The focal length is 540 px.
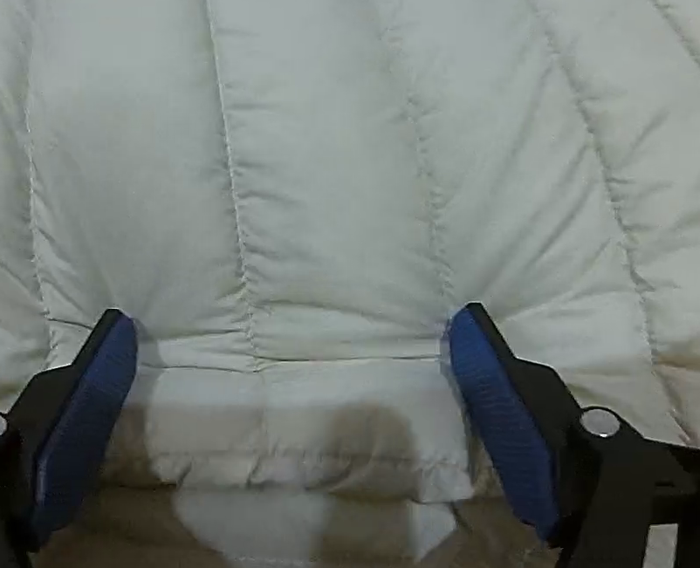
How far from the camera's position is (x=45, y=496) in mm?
66

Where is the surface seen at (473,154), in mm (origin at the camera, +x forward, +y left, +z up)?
(120, -29, 29)

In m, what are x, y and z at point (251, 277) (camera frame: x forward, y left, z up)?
(0.117, 0.021, 0.001)

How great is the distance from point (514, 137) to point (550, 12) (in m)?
0.049

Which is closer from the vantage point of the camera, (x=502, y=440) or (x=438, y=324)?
(x=502, y=440)

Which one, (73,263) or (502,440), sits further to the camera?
(73,263)

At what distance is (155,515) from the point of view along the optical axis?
9.9 centimetres

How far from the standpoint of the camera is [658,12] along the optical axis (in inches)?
5.38

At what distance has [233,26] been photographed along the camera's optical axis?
0.418 ft

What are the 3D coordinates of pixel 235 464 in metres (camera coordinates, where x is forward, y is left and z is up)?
(0.104, 0.022, -0.038)

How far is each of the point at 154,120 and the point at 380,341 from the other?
0.242 feet

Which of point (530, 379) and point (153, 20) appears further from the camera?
point (153, 20)

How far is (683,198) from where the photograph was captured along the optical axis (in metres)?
0.115

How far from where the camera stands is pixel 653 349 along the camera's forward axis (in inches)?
4.36

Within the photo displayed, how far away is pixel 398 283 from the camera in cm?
11.8

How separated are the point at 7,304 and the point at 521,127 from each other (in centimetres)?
12.9

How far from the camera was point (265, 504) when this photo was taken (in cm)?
10.2

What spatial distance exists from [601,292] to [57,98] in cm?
14.3

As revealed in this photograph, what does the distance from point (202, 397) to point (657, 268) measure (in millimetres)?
105

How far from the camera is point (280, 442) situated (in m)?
0.107
